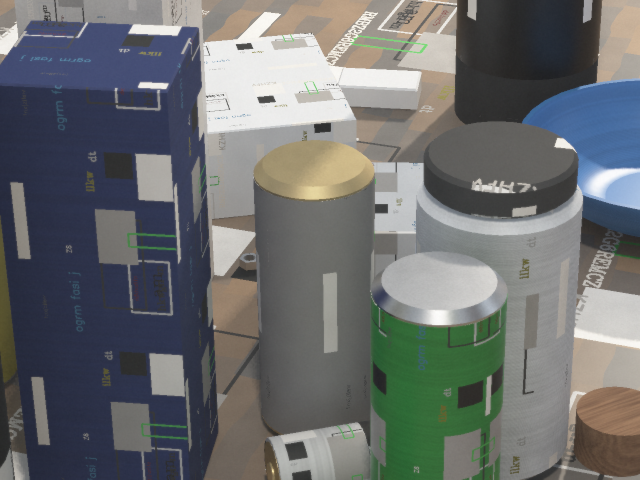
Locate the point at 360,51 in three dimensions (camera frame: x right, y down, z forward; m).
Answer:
(0.027, -0.127, 1.242)

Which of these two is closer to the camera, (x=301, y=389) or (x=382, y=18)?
(x=301, y=389)

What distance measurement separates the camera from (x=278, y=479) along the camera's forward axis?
31.03 inches

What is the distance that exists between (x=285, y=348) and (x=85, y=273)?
0.12 meters

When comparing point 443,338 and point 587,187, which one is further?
point 587,187

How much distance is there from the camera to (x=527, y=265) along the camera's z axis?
0.76m

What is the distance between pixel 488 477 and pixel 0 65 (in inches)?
10.00

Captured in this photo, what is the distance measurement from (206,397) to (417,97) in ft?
1.28

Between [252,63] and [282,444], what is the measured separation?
1.173 feet

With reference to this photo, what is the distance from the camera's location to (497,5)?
1.08 metres

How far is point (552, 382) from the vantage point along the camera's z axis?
79.6cm

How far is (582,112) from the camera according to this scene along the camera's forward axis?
3.571 feet

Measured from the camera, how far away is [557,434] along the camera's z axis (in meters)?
0.81

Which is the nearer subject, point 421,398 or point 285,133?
point 421,398

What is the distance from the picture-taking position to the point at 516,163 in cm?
76.2

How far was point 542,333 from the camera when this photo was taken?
778 millimetres

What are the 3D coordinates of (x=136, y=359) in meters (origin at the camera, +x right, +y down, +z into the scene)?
(-0.076, 0.050, 0.764)
